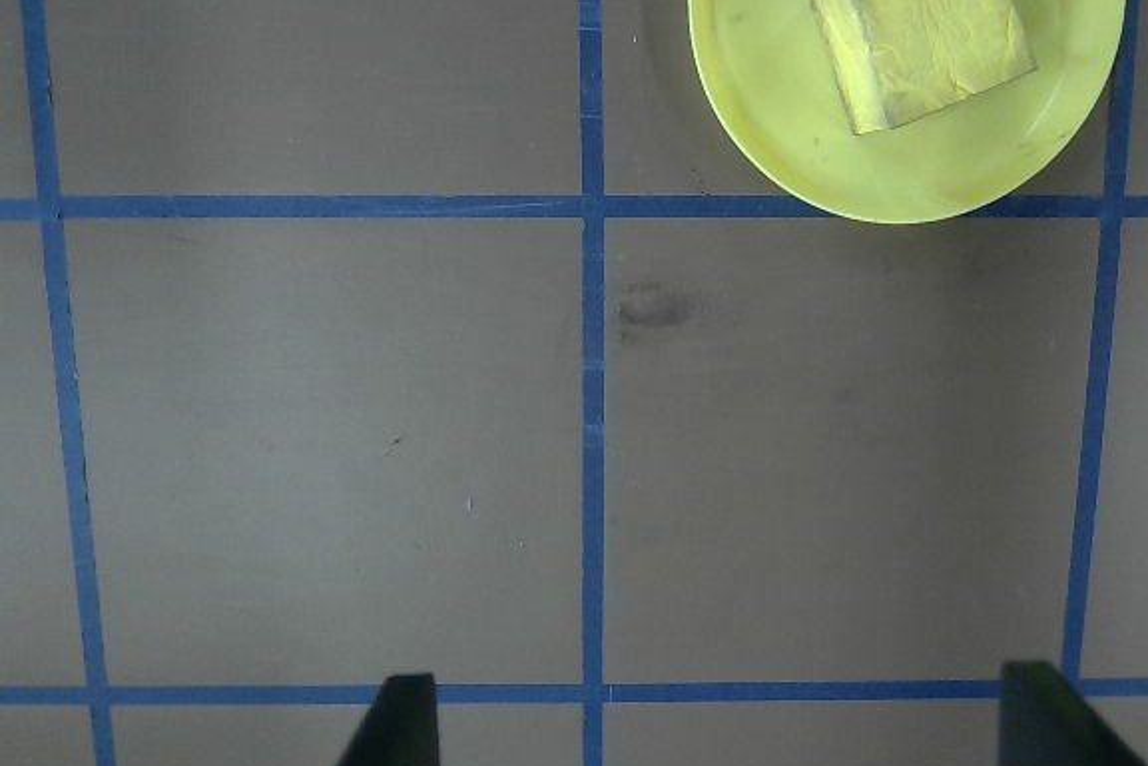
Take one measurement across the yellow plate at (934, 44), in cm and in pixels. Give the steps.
True size ~ 18.1 cm
Edge pixels: (692, 44), (1117, 44)
Size in pixels = 1117 - 692 = 425 px
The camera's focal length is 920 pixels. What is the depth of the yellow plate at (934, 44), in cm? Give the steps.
Distance from the camera = focal length * true size / size in pixels = 920 * 18.1 / 425 = 39.2 cm
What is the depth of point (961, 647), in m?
0.46
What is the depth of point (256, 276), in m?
0.42
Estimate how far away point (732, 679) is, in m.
0.46
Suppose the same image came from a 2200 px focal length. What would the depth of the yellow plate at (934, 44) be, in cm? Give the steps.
Distance from the camera = focal length * true size / size in pixels = 2200 * 18.1 / 425 = 93.7 cm
